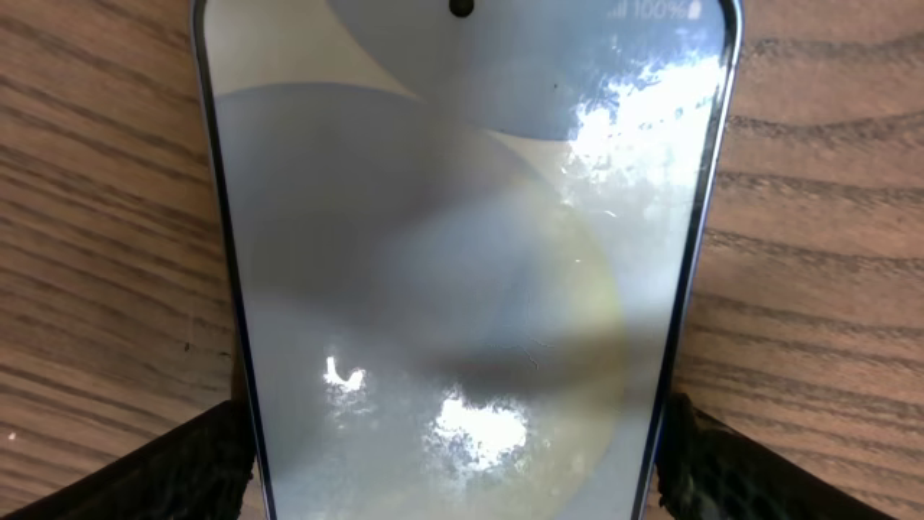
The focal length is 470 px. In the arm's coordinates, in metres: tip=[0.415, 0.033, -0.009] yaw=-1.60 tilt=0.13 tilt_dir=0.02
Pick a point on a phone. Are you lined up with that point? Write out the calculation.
Phone: at (464, 142)
Going straight down, the gripper lands at: (458, 426)
Gap right in the image ≈ 0.001 m
Gap up in the image ≈ 0.057 m
Image right, in the arm's axes = (cos(yaw), sin(yaw)) = (cos(-1.60), sin(-1.60)) = (-0.029, -1.000)
Image up, in the arm's axes = (-sin(yaw), cos(yaw)) = (1.000, -0.029)
Move = gap right * image right + gap up * image up = 0.001 * (-0.029, -1.000) + 0.057 * (1.000, -0.029) = (0.057, -0.003) m
New position = tip + move = (0.415, 0.033) + (0.057, -0.003) = (0.472, 0.030) m
Distance to move = sqrt(0.057^2 + (-0.003)^2) = 0.057 m
Lined up (within 0.02 m)? 0.057 >= 0.02, so no
